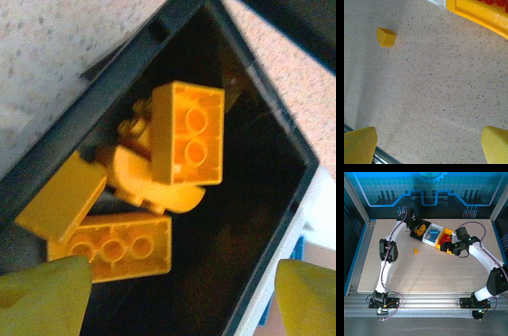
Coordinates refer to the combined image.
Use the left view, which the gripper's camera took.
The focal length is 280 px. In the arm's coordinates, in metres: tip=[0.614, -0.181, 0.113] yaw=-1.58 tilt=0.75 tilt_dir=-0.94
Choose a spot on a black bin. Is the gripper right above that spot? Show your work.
Black bin: at (257, 235)
Spot straight below the gripper: (106, 228)
Error right in the picture ≈ 0.068 m
Error up in the picture ≈ -0.004 m
Picture right, in the arm's axes = (cos(yaw), sin(yaw)) = (cos(-1.58), sin(-1.58)) = (-0.009, -1.000)
Picture up, in the arm's axes = (-sin(yaw), cos(yaw)) = (1.000, -0.009)
Move = error right * picture right + error up * picture up = 0.068 * (-0.009, -1.000) + (-0.004) * (1.000, -0.009) = (-0.005, -0.068) m
Target = tip + move = (0.614, -0.181) + (-0.005, -0.068) = (0.609, -0.249) m
Distance to move = sqrt((-0.005)^2 + (-0.068)^2) = 0.068 m
Lined up (within 0.02 m)? 0.068 >= 0.02, so no
